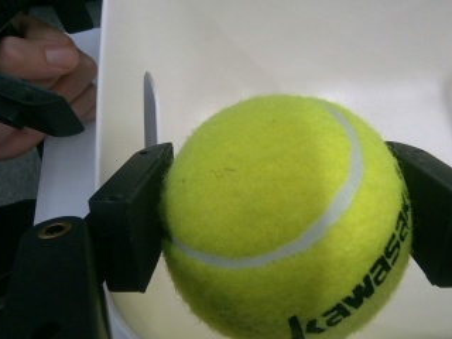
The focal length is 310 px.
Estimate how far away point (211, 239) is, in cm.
7.0
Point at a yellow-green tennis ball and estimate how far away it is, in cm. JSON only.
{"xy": [287, 243], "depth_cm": 6.5}
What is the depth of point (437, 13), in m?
0.210
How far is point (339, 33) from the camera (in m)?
0.216
